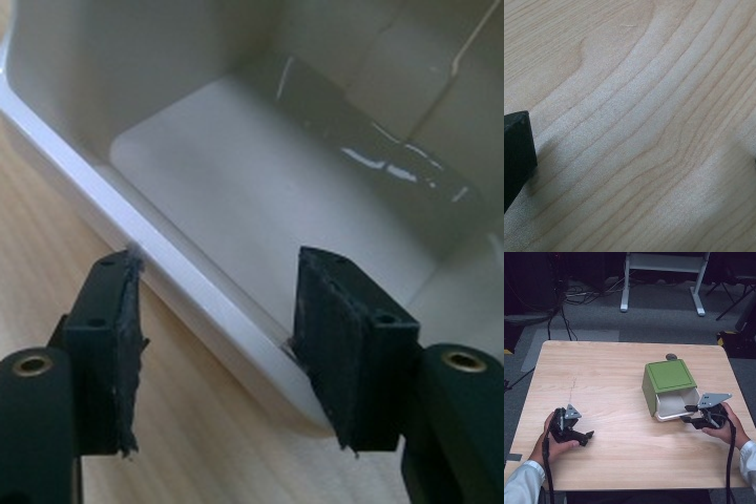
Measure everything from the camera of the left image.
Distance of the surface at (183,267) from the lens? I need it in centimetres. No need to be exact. 9 cm
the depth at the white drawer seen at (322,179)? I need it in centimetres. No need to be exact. 21 cm
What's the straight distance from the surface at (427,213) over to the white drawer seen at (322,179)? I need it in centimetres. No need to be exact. 5 cm
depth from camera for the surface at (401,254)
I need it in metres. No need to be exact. 0.20 m
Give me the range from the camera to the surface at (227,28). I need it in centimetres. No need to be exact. 20 cm
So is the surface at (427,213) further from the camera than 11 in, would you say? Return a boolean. False
